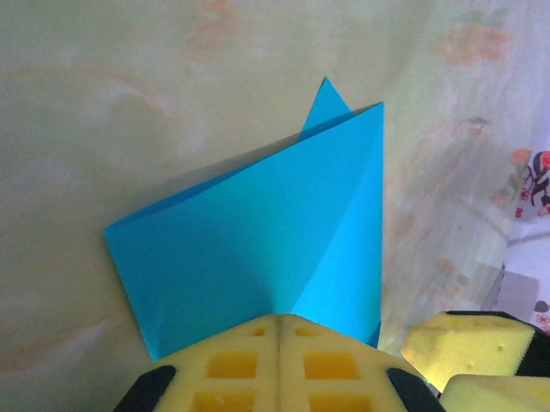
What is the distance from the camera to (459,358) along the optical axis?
6.43 inches

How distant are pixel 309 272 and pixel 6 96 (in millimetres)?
83

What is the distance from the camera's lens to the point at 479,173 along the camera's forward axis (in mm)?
255

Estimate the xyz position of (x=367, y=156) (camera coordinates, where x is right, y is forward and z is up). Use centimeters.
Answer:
(3.1, 11.4, 1.7)

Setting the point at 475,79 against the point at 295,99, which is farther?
the point at 475,79

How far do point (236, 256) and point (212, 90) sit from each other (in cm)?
3.7

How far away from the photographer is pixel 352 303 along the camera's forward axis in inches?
5.19

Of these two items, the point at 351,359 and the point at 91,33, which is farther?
the point at 351,359

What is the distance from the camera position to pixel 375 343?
164 millimetres

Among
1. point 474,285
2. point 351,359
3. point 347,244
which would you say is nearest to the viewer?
point 351,359

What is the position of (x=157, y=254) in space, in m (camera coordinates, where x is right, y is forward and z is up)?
(-0.022, 0.063, -0.009)

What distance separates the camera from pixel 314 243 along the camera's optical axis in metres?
0.101

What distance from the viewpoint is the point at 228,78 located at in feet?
0.216

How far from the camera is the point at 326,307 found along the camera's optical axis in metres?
0.116

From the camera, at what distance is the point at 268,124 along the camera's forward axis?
3.03 inches

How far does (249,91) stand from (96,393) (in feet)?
0.213

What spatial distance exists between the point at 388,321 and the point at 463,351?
3.7 cm
